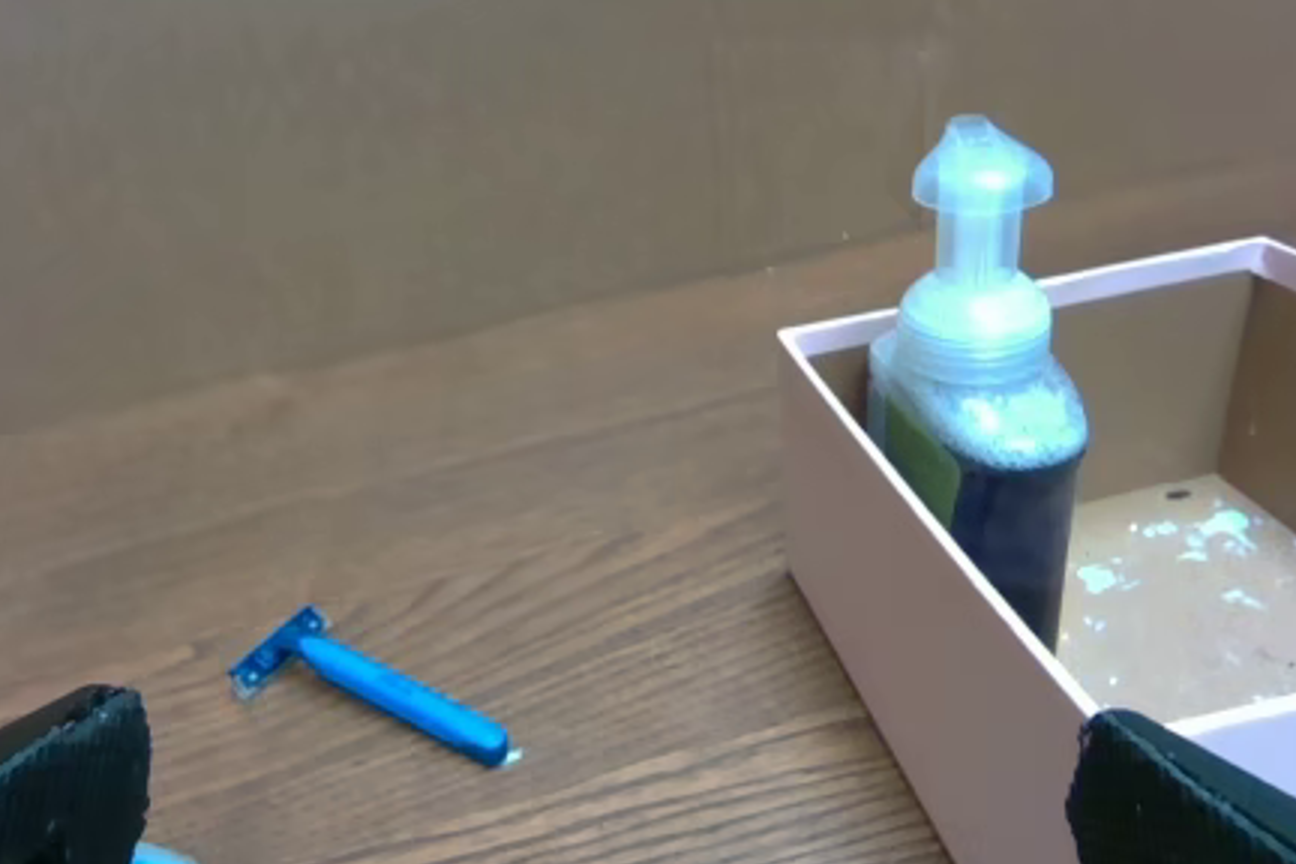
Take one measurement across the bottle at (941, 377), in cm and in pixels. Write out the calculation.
Real span ≈ 5.8 cm
Edge pixels: (870, 374), (1071, 384)
Apparent span = √((1071 - 870)² + (384 - 374)²) = 201 px
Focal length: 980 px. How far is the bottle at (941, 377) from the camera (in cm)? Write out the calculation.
Depth = focal length × real span / apparent span = 980 × 5.8 / 201 = 28.3 cm
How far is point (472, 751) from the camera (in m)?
0.313
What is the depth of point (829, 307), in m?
0.582
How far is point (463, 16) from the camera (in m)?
0.538
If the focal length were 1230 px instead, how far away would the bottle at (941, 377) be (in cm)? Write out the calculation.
Depth = focal length × real span / apparent span = 1230 × 5.8 / 201 = 35.5 cm
